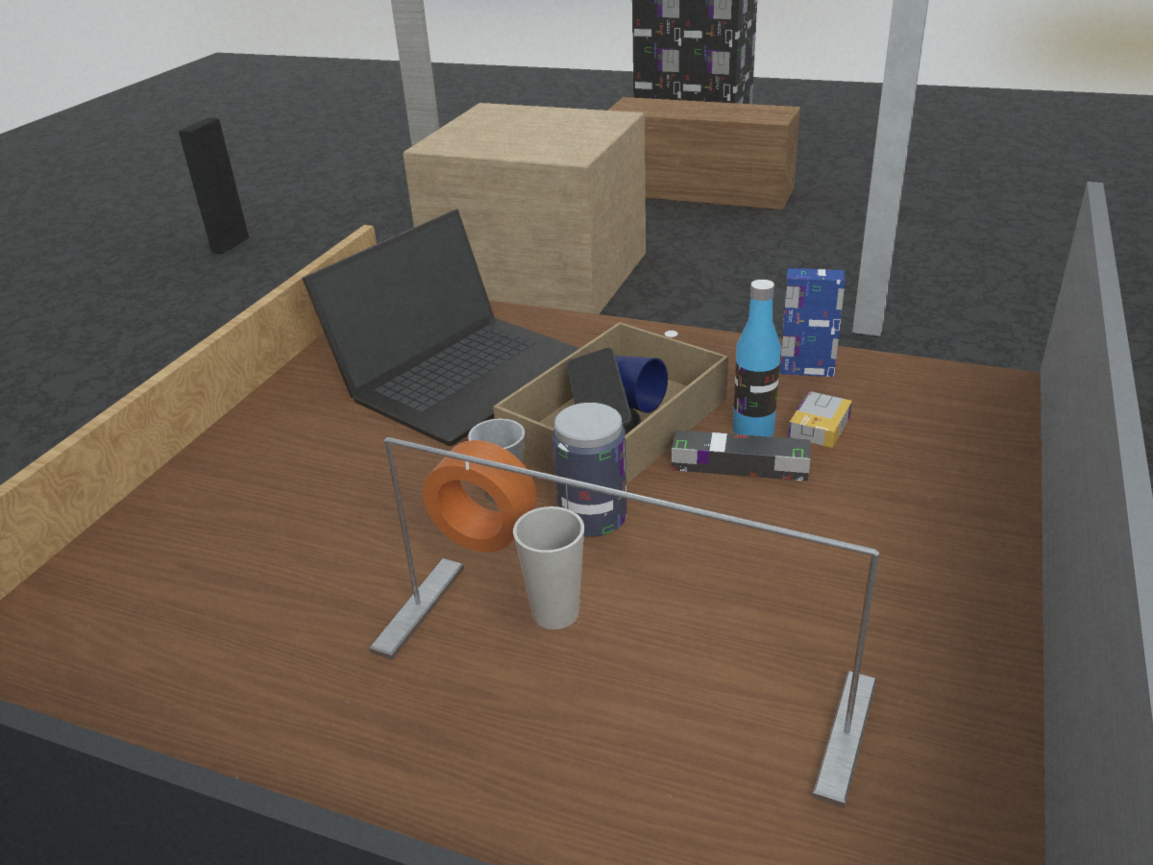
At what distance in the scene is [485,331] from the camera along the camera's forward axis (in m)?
1.69

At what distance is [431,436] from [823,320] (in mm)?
615

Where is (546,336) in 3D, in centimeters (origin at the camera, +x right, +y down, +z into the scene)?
(-5.1, -16.2, 166.5)

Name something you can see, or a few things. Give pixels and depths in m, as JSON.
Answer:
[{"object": "cup", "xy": [551, 567], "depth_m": 0.920}]

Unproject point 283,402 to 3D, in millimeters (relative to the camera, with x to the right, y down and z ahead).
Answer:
(-464, -48, 1553)

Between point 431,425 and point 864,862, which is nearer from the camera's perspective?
point 864,862

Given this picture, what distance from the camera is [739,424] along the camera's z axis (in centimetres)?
139.9

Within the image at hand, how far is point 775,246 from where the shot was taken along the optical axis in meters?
3.66

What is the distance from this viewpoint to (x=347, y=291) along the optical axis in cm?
151.5

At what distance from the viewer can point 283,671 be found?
3.541ft

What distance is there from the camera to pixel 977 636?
42.19 inches

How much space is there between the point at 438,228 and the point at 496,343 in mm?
214

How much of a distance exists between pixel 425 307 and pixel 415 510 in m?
0.45

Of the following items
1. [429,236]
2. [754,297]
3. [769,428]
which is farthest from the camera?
[429,236]

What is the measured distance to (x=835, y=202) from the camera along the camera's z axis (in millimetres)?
3999

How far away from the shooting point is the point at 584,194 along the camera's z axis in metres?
3.00

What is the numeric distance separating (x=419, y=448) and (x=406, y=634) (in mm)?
238

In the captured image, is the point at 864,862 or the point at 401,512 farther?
the point at 401,512
